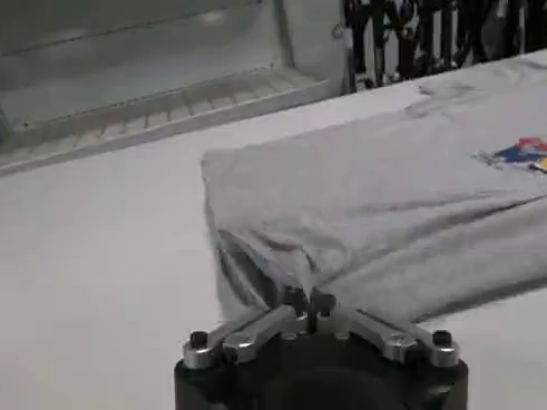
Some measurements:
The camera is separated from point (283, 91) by 999 mm.
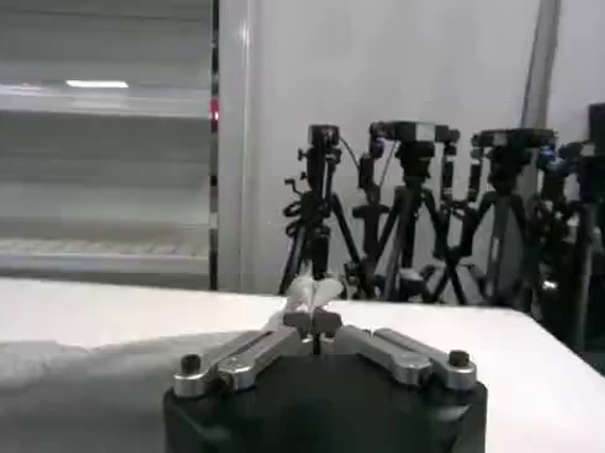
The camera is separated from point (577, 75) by 1523 mm.
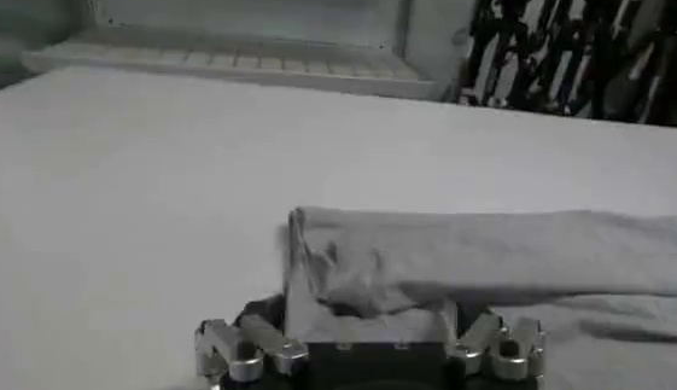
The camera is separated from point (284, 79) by 944 mm.
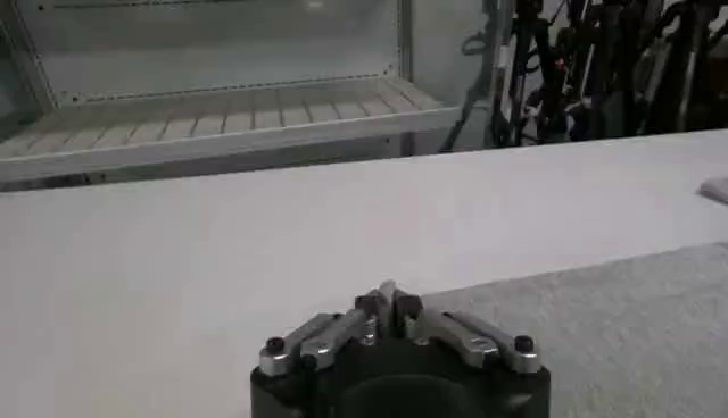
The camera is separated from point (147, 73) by 930 mm.
